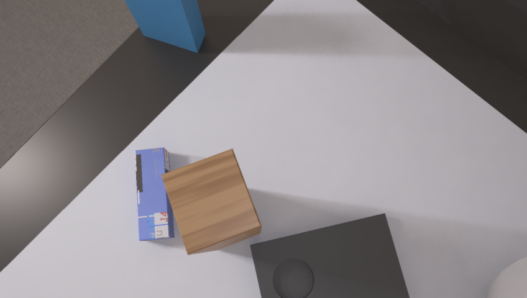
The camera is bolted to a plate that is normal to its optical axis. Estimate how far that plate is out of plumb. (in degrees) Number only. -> 77
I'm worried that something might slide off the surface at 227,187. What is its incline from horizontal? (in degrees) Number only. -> 0
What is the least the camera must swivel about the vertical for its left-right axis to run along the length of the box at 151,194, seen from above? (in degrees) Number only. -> 84
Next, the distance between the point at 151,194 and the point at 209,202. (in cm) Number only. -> 16.6
